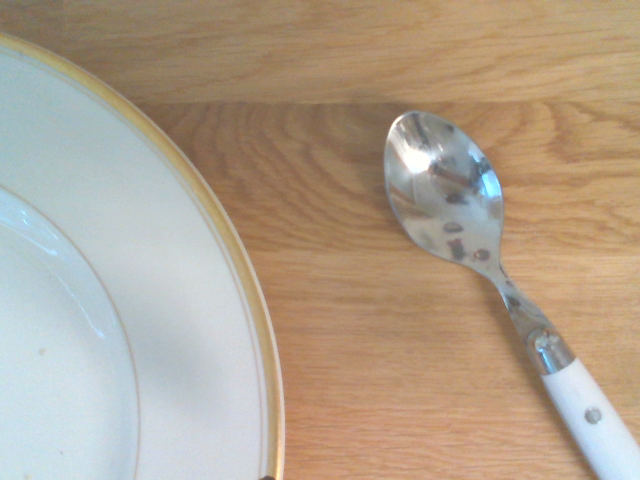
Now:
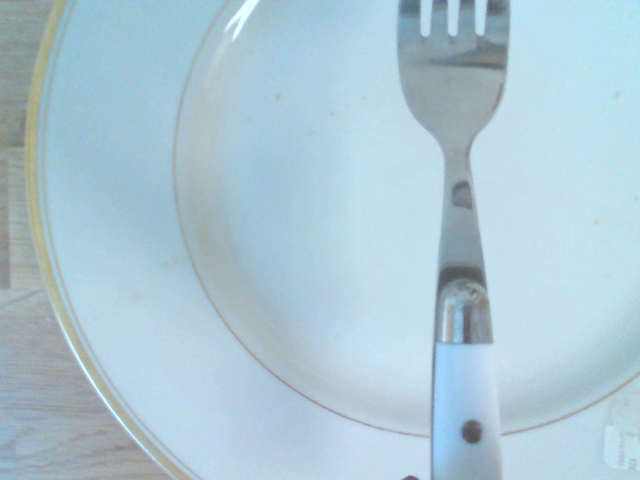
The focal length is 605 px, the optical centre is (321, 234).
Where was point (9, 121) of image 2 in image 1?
out of view
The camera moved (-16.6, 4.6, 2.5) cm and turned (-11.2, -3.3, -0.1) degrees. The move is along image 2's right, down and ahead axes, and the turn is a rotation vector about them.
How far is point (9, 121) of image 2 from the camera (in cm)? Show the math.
Same point in image 1: out of view, so can't triangulate
Estimated depth ≈ 19.1 cm
